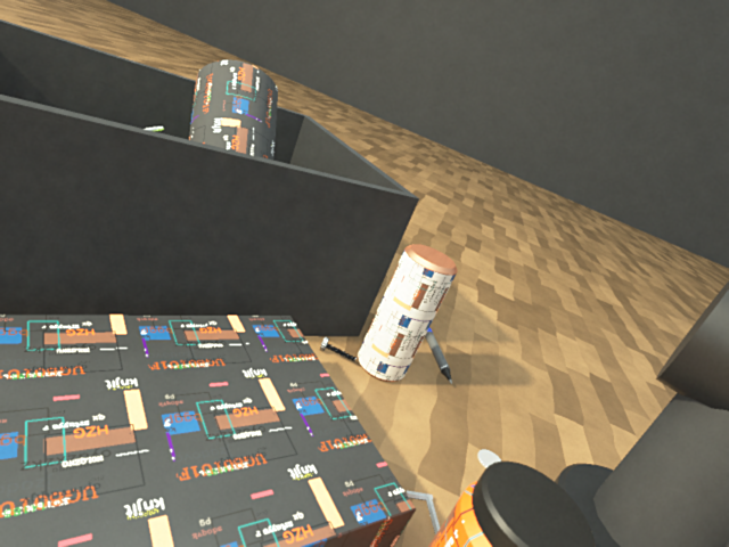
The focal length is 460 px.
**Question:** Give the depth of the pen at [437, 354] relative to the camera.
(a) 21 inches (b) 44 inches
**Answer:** (a) 21 inches

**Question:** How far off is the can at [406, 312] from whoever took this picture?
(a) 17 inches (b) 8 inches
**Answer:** (a) 17 inches

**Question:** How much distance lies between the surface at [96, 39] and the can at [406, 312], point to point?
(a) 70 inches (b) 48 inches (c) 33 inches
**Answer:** (a) 70 inches

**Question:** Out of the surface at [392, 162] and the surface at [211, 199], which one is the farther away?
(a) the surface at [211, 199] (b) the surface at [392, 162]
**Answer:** (b) the surface at [392, 162]

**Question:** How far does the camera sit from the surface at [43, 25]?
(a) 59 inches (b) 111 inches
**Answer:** (a) 59 inches

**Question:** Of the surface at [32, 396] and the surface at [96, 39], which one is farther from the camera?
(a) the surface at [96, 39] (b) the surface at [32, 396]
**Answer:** (a) the surface at [96, 39]

